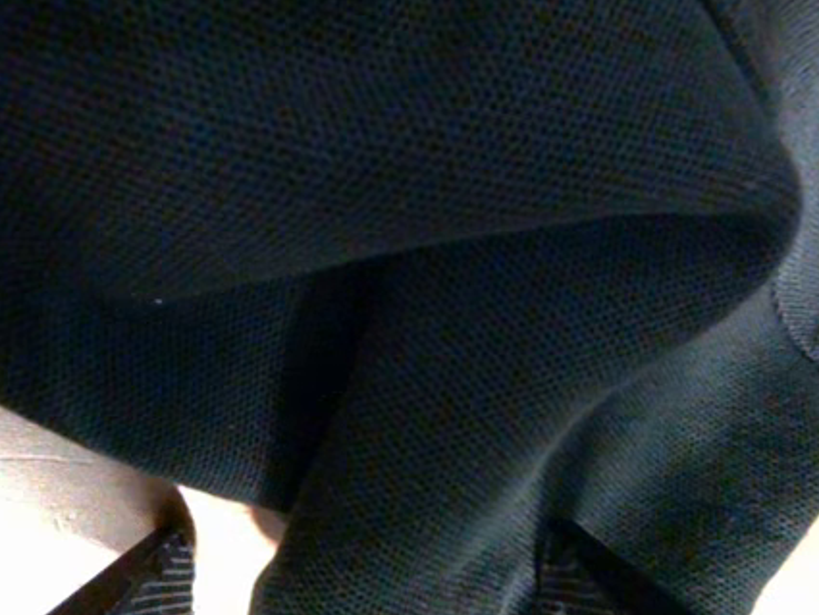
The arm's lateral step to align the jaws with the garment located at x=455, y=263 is 1.2cm right.
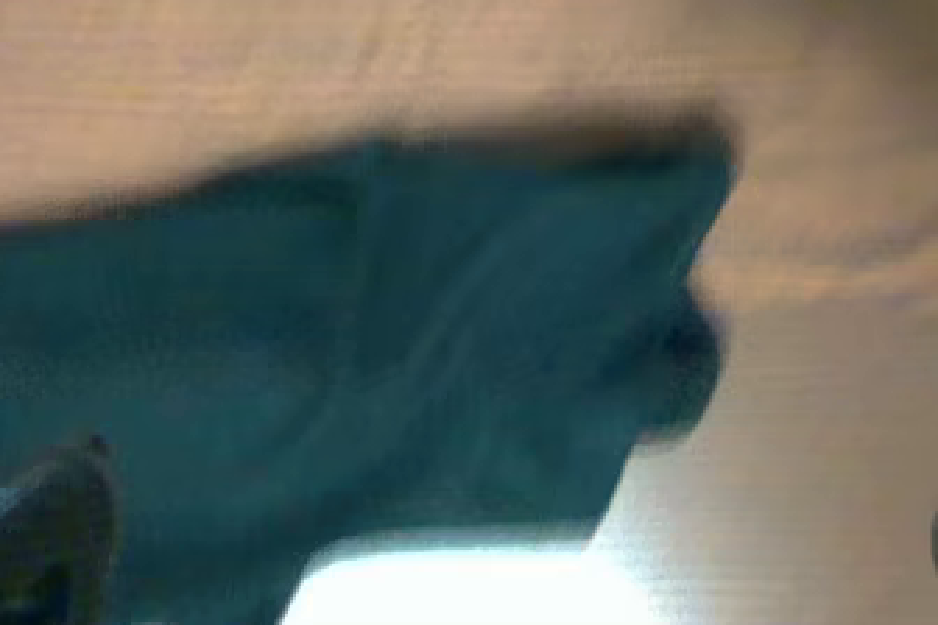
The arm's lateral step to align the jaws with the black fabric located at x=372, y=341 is 5.6cm left.
